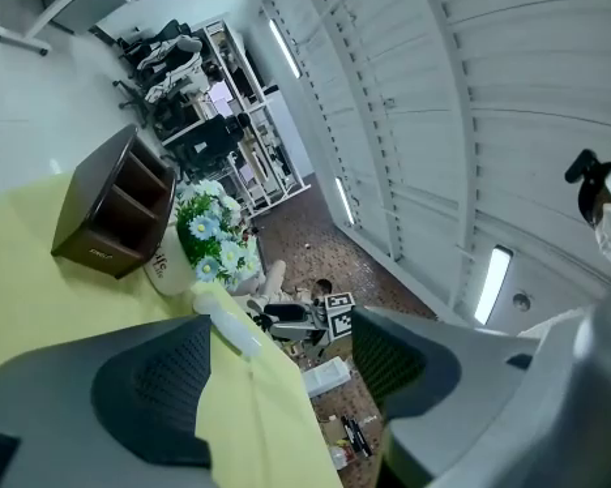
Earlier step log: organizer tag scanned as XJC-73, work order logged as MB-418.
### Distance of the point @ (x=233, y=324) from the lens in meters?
0.37 m

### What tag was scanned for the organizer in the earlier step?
The organizer's tag was scanned as XJC-73.

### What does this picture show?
A tilted view past two gripper fingers shows a yellow-topped table with a dark wooden organizer, a pot of daisy-like flowers and a white bottle-like object, with office chairs and shelving in the room behind.

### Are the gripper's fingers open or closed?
Open

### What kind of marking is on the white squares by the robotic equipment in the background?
They carry black-and-white blocky patterns, like printed tracking markers.

